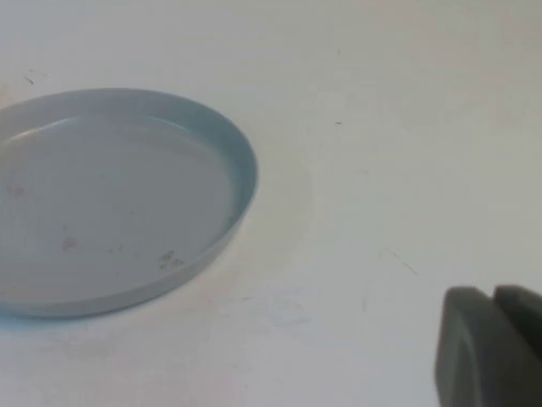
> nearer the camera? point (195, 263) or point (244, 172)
Closer: point (195, 263)
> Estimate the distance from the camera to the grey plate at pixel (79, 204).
36 cm, roughly.
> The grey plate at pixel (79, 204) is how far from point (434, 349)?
I get 20 cm.
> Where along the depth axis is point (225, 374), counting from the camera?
Close to 28 cm.
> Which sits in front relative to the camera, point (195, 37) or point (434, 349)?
Point (434, 349) is closer.
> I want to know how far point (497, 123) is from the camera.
Point (497, 123) sits about 43 cm away.
